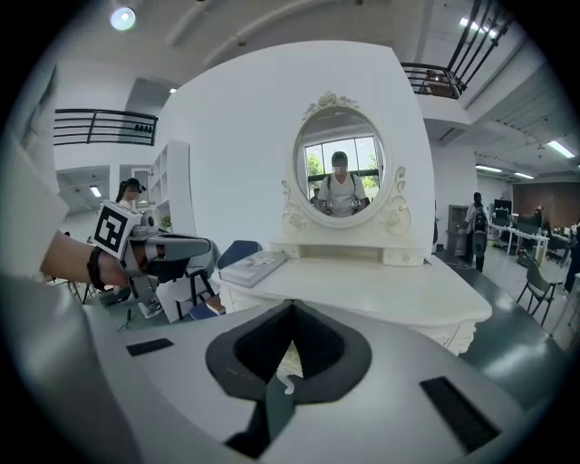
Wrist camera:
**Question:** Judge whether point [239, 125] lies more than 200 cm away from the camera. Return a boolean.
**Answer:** False

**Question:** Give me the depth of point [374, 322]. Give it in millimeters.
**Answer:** 270 mm

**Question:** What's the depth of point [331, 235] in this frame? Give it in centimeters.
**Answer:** 68.3 cm

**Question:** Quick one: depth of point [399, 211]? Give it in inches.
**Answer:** 20.5 in

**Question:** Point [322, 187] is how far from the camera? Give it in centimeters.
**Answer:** 69.1 cm

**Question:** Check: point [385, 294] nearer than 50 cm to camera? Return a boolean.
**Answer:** True

